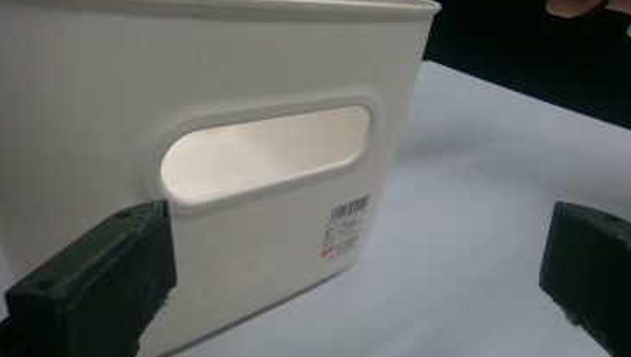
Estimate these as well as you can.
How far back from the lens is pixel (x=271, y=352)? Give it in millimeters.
182 mm

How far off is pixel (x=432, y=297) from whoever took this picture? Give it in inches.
8.9 in

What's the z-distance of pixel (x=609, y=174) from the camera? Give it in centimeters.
41.1 cm

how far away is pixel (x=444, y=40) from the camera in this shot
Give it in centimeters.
81.3 cm

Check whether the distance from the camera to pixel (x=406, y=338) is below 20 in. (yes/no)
Yes

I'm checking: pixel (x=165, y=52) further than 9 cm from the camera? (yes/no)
Yes

